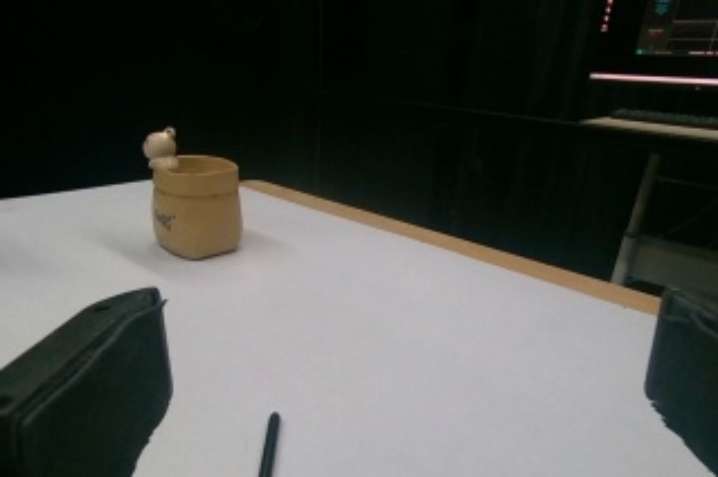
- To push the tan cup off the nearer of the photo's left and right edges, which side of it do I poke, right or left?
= right
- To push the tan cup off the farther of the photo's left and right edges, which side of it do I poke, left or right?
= left
